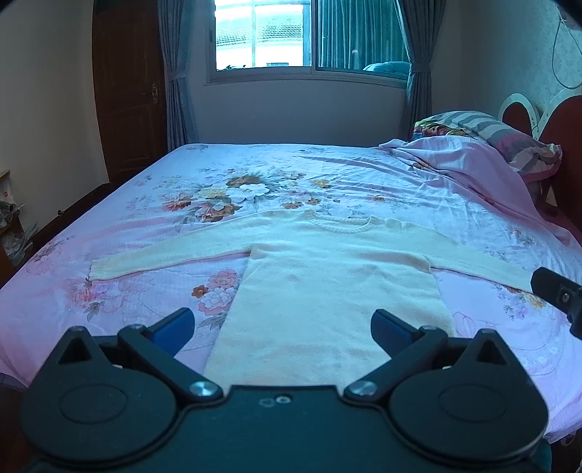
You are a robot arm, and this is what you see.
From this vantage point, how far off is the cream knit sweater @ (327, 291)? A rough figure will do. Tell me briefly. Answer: About 471 mm.
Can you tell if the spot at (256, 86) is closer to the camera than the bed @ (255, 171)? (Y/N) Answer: N
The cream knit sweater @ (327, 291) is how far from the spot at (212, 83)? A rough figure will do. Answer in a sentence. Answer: My estimate is 2129 mm.
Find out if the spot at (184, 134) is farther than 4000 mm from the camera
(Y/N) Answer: N
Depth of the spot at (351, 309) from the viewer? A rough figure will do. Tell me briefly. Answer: 434 mm.
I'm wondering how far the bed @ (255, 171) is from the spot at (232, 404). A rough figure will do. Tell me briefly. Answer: 1034 mm or so.
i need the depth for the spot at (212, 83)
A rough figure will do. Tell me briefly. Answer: 1895 mm, roughly.
